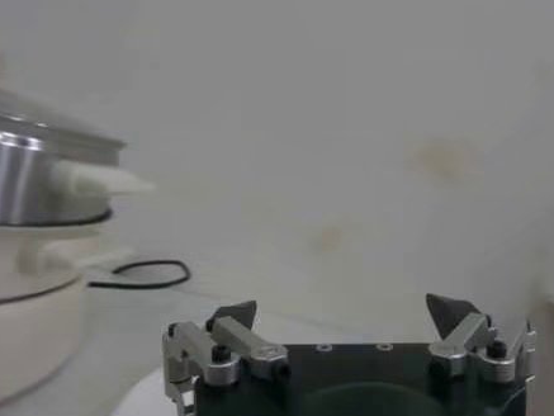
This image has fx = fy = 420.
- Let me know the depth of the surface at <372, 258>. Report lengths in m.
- About 0.686 meters.
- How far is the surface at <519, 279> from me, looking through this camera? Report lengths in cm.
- 67.3 centimeters, roughly.
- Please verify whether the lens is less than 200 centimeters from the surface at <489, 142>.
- Yes
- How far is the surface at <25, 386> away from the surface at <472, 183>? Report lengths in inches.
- Close to 25.2 inches.
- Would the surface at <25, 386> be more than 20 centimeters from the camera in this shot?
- Yes
